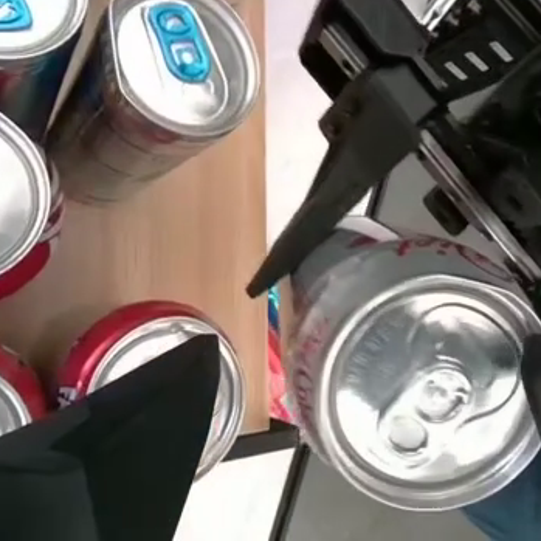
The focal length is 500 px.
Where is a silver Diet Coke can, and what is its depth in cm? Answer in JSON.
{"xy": [419, 321], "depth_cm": 11.1}
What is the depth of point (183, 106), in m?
0.161
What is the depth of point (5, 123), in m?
0.141
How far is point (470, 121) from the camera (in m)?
0.178
